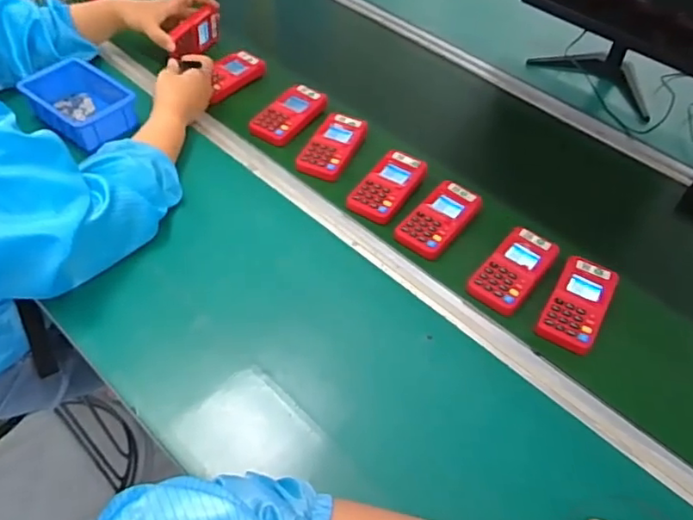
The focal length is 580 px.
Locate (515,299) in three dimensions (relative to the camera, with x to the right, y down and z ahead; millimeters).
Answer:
(192, 45, 649)

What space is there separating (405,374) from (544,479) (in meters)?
0.167

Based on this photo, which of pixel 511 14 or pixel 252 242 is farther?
pixel 511 14

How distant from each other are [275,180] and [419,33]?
0.475 meters

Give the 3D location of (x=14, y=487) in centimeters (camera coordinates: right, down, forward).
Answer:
(-67.3, 46.2, 120.3)

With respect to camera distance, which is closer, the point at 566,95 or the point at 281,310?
the point at 281,310

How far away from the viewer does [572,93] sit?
1008 mm

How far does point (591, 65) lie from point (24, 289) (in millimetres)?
960

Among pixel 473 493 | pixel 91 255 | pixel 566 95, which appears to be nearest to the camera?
pixel 473 493

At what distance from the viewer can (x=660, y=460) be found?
0.540 meters

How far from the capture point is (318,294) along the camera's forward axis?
0.683 m

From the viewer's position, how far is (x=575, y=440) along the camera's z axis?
1.806 ft

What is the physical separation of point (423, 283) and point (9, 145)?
1.454 feet

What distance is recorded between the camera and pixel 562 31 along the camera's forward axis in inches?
73.73

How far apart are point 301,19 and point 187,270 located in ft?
2.904

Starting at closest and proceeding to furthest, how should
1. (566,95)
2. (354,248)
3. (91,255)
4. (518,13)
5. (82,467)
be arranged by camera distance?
1. (91,255)
2. (354,248)
3. (566,95)
4. (82,467)
5. (518,13)

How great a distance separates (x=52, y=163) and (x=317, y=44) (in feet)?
3.014

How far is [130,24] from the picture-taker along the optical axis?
0.903m

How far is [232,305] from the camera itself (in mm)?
679

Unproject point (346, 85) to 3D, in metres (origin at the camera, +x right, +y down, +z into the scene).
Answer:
(0.001, -0.450, 1.490)

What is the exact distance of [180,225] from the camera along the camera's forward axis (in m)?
0.727

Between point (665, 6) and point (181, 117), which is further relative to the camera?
point (665, 6)

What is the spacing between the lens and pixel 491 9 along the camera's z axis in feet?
7.055
